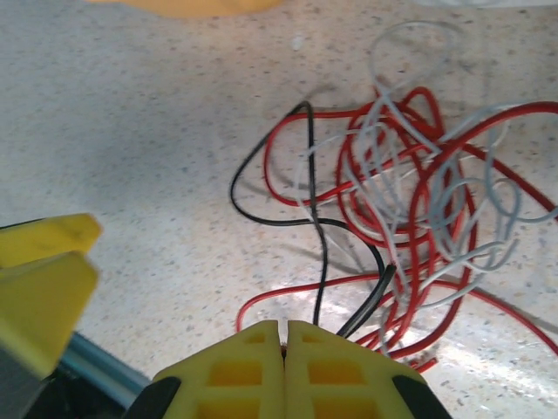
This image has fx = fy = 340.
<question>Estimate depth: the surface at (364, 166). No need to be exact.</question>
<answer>0.18 m.</answer>
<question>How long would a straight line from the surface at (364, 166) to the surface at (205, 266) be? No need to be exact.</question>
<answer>0.14 m.</answer>
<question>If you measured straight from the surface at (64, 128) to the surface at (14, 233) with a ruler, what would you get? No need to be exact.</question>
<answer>0.15 m.</answer>
